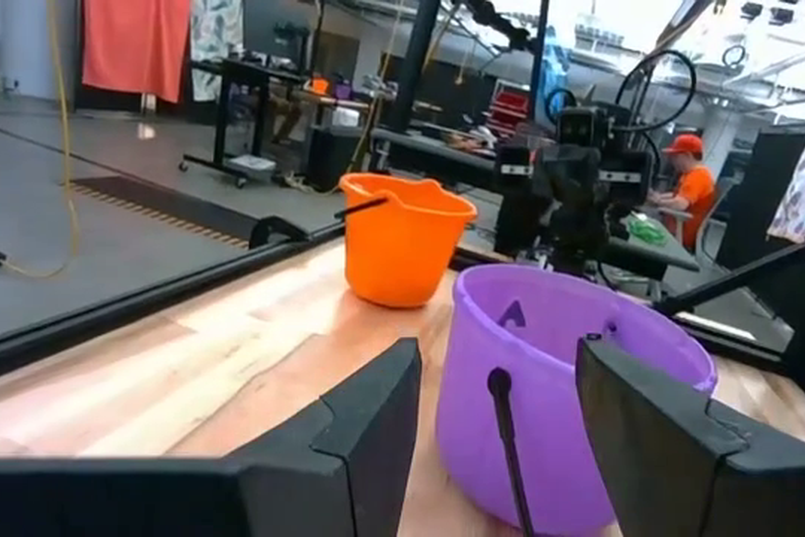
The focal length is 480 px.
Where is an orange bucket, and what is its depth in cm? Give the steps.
Location: (403, 231)
Edge pixels: (346, 240), (459, 240)
Apparent size = 459 − 346 = 113 px
Actual size ≈ 13.1 cm
Distance = focal length × actual size / apparent size = 480 × 13.1 / 113 = 55.6 cm
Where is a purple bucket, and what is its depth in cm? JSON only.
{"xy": [529, 308], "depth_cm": 40.9}
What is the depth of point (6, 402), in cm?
30.5
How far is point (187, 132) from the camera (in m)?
5.50
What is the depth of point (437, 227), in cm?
52.9
